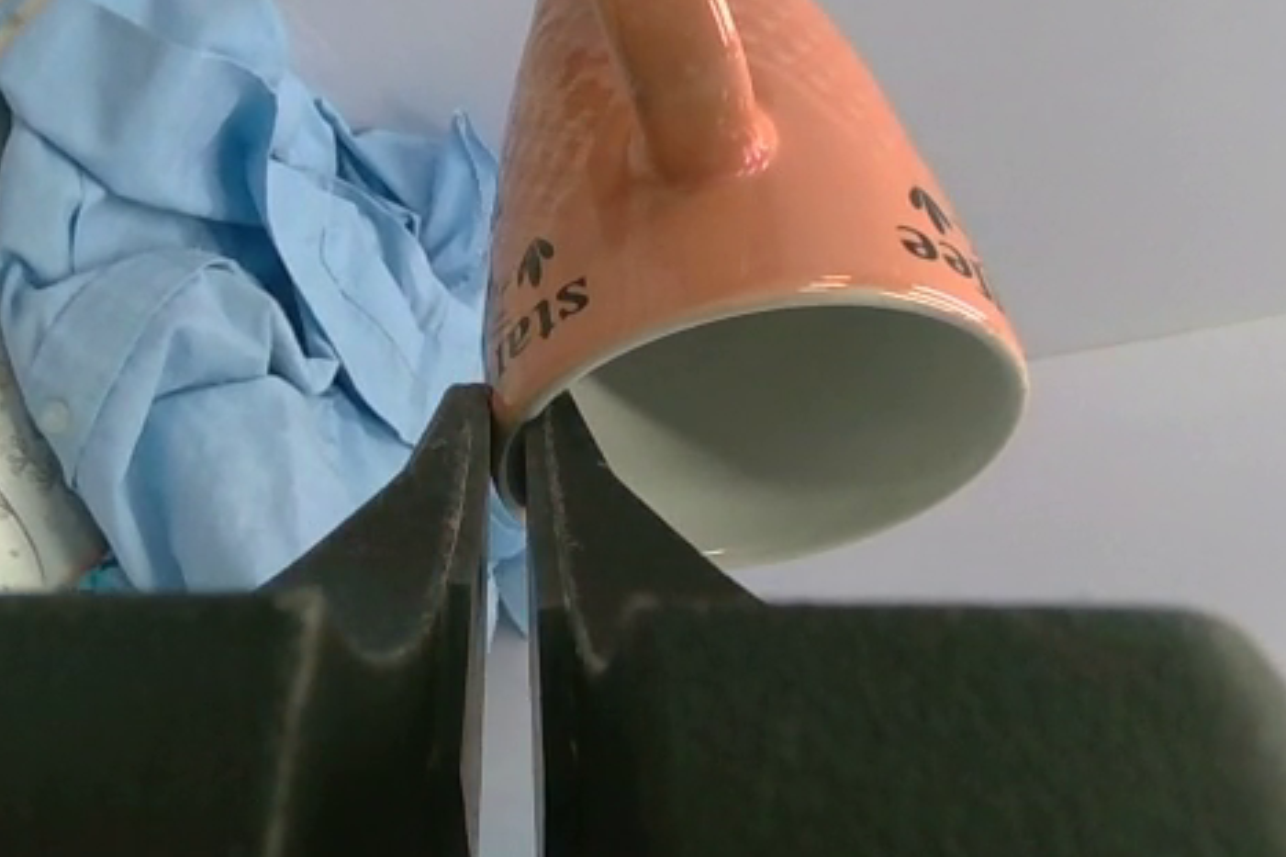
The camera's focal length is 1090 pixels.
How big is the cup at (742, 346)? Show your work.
Physical size ≈ 9.4 cm
Edges: (535, 11), (859, 536)
Size in pixels = √((859 − 535)² + (536 − 11)²) = 617 px
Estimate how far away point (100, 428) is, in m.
0.38
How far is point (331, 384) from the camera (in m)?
0.55
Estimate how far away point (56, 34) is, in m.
0.40
